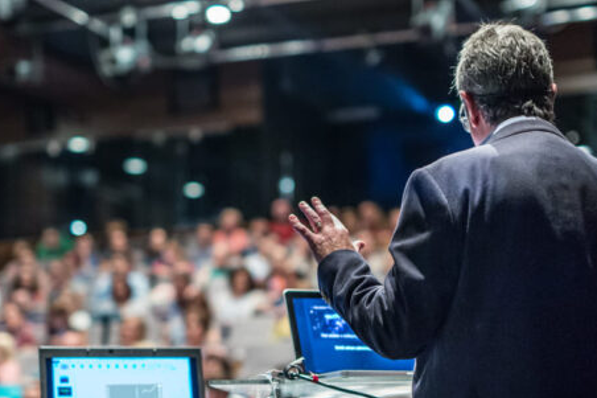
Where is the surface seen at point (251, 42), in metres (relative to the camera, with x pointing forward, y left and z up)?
(11.75, 0.45, 1.49)

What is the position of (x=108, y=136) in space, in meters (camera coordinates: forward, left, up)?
(12.81, 1.97, 0.64)

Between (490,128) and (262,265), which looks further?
(262,265)

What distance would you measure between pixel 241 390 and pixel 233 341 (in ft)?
18.5

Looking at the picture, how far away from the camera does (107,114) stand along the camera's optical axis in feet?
42.4

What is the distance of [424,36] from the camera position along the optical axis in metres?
9.55

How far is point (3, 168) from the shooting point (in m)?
12.8

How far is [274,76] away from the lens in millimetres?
12388

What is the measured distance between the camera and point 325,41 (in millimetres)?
11452

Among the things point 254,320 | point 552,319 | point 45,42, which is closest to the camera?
point 552,319

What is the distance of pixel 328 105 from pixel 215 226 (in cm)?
183

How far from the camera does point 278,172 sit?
12.3m

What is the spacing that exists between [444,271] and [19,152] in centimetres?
1155

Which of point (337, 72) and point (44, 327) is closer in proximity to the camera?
point (44, 327)

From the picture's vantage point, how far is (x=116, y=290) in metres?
8.91

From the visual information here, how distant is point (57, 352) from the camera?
280cm

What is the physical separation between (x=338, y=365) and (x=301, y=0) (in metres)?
8.59

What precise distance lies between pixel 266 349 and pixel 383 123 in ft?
19.7

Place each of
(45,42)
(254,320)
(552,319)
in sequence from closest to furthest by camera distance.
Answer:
(552,319) → (254,320) → (45,42)

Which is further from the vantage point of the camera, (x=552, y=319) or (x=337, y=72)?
(x=337, y=72)

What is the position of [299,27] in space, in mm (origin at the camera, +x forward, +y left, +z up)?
(11454, -8, 1598)

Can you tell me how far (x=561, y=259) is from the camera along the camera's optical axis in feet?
5.57

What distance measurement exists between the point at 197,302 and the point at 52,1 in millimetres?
3917
